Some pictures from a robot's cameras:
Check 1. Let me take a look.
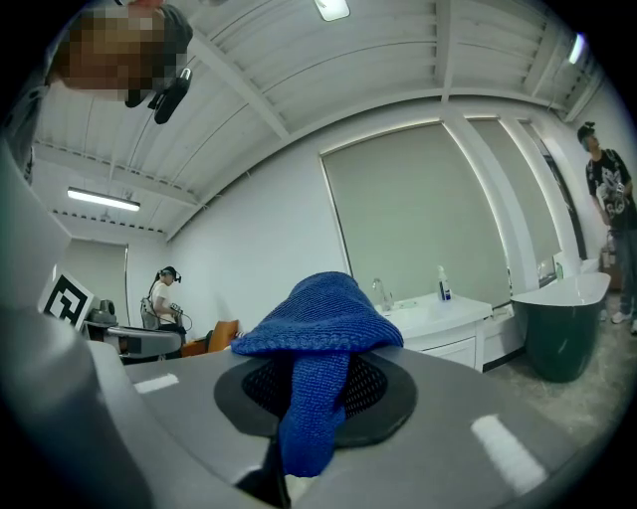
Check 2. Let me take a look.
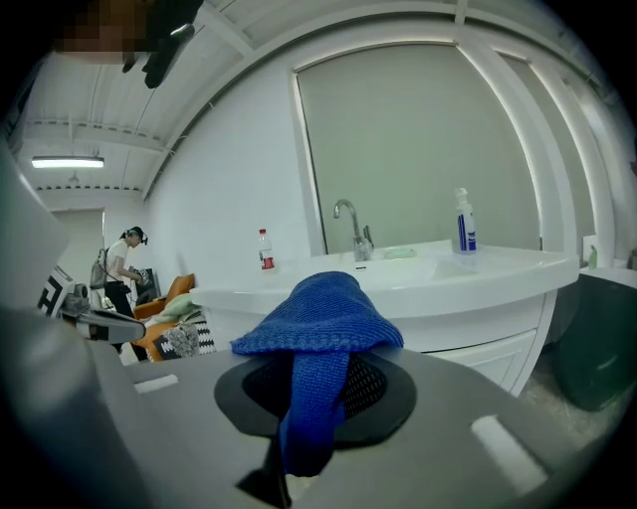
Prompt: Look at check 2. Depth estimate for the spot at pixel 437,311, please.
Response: approximately 0.17 m

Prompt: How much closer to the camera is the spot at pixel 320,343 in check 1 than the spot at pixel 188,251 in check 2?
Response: 1.29 m

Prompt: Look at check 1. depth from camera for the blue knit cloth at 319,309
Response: approximately 0.09 m

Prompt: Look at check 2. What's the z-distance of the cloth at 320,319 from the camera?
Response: approximately 0.08 m

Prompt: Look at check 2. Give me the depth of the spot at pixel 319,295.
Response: approximately 0.10 m

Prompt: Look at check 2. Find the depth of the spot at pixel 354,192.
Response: approximately 0.83 m

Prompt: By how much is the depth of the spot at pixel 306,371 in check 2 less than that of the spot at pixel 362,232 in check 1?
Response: 1.29 m

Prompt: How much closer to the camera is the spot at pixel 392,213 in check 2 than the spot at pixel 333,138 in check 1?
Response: 0.64 m

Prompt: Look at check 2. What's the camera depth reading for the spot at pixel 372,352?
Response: approximately 0.07 m

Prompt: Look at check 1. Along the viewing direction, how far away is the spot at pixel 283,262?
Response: approximately 1.48 m

